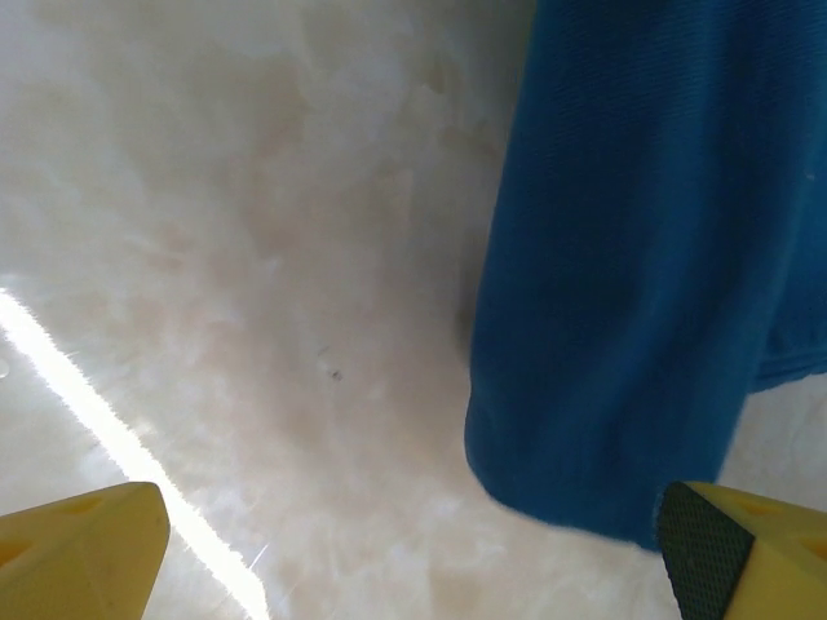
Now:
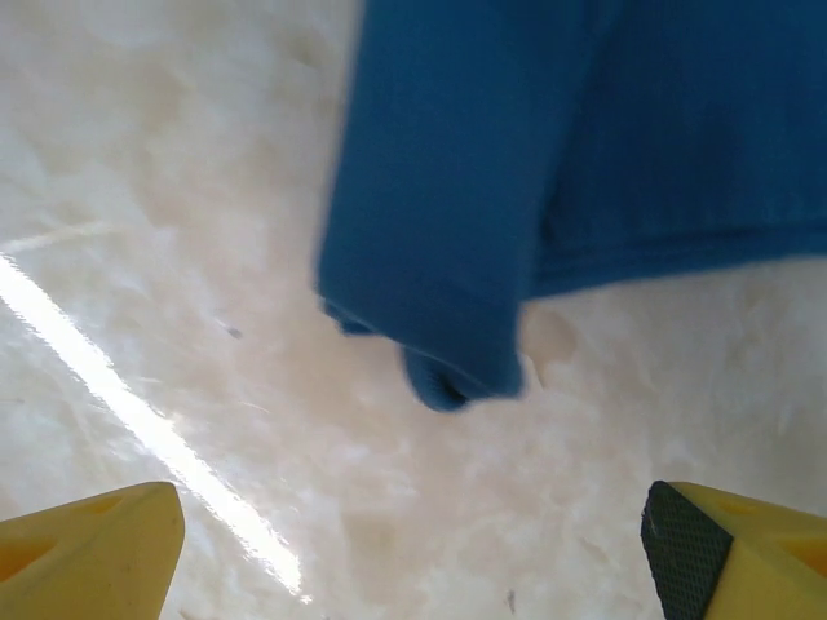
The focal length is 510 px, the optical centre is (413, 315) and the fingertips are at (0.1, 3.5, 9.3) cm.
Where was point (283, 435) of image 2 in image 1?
[375, 488]
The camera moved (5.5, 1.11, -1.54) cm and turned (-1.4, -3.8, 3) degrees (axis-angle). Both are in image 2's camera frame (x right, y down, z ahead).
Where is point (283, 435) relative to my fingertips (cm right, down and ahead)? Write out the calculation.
Same point in image 1: (375, 488)
Lens distortion: small
Without the rotation = (375, 488) rotated by (1.4, 3.8, -3) degrees = (418, 475)
Parallax in x = 418 − 283 = 135 px
Pixels from centre = 418 − 413 = 5 px
Depth = (focal length × move right − pixels from centre × move ahead) / parallax = (510 × 5.5 − 5 × (-1.54)) / 135 = (2805 − (-7.7)) / 135 = 2812.7 / 135 = 20.8 cm
Right of the camera = (x − centre x) × depth / focal length = (283 − 413) × 20.8 / 510 = -5.3 cm
Down from the camera = (y − centre y) × depth / focal length = (435 − 315) × 20.8 / 510 = 4.9 cm
From the fingertips = (right, down, depth) − fingertips = (-5.3, 4.9, 20.8) − (0.1, 3.5, 9.3) = (-5.4, 1.4, 11.5) cm
Would closing now pinch that exact spot? no
